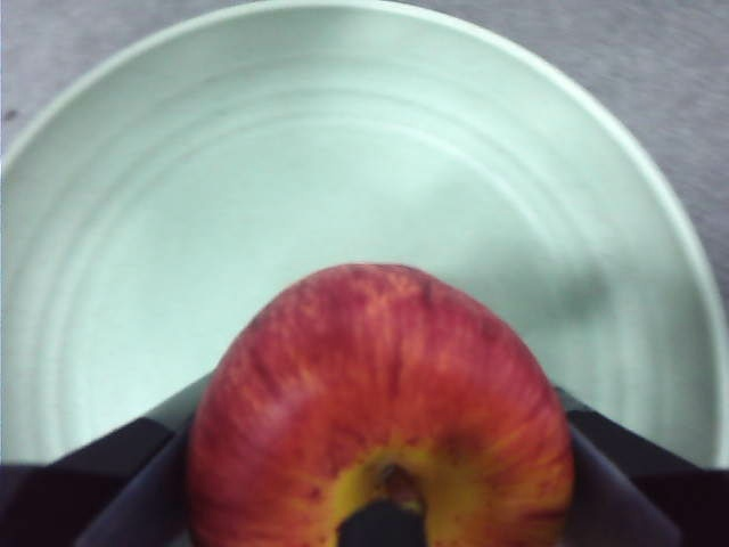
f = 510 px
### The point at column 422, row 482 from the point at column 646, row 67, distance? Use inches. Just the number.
6

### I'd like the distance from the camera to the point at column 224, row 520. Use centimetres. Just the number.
8

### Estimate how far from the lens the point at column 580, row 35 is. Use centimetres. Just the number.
17

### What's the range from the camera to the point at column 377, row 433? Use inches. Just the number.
3

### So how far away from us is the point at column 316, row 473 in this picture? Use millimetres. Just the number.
73

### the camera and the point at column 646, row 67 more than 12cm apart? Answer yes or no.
yes

